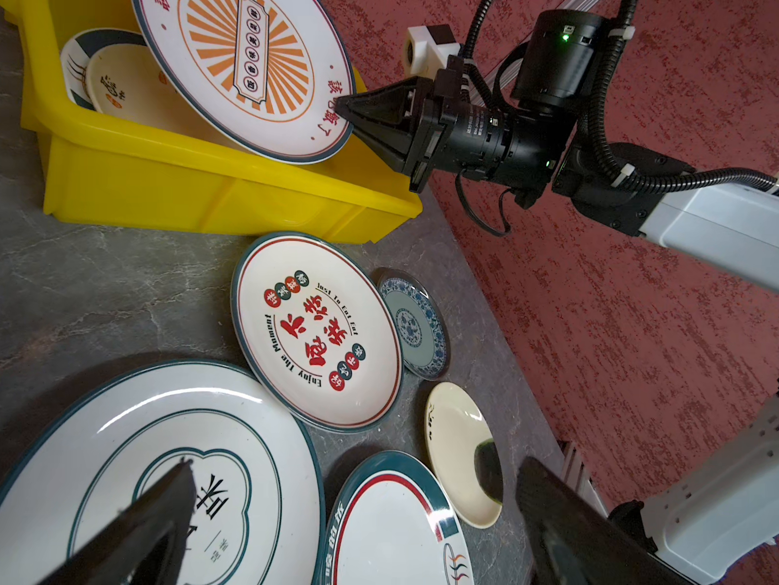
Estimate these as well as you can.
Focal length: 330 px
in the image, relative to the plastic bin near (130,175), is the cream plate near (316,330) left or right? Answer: Right.
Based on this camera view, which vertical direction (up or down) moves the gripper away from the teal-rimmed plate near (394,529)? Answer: Up.
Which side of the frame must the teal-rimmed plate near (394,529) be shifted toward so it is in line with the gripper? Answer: Left.
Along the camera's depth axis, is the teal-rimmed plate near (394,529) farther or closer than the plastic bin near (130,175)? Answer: Farther.
